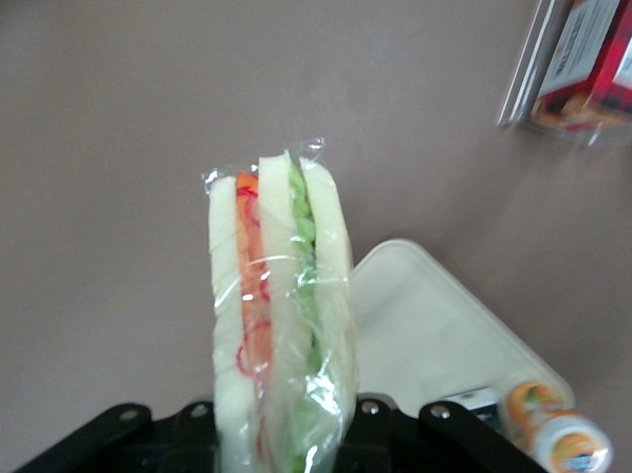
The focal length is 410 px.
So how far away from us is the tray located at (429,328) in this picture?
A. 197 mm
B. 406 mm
B.
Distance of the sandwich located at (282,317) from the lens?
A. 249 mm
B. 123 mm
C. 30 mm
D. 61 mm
B.
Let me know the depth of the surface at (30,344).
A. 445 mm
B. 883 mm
A.
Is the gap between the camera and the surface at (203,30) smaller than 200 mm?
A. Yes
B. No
B.
